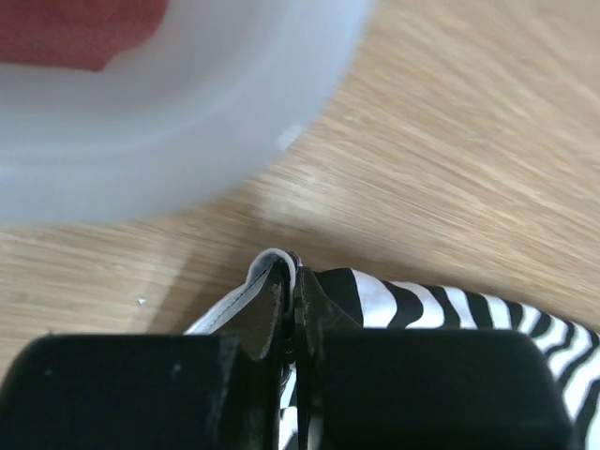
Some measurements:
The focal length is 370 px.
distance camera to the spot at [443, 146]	19.2 cm.
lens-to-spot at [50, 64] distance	12.5 cm.
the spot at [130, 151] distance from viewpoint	14.4 cm.
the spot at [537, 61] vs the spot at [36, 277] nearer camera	The spot at [36, 277].
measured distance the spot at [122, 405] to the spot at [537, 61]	23.7 cm.
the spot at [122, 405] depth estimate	3.0 cm.
